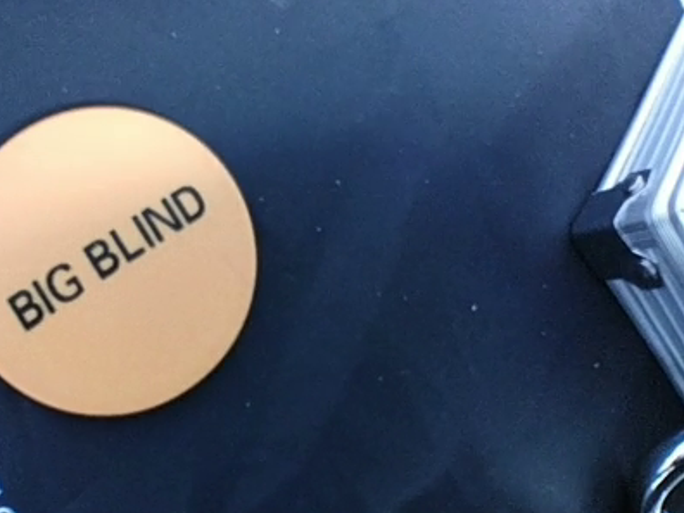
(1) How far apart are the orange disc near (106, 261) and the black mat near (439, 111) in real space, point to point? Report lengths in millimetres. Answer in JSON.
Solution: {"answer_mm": 72}
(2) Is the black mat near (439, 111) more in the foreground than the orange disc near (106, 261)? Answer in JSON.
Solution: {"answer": false}
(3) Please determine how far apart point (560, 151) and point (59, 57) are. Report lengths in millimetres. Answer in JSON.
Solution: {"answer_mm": 110}
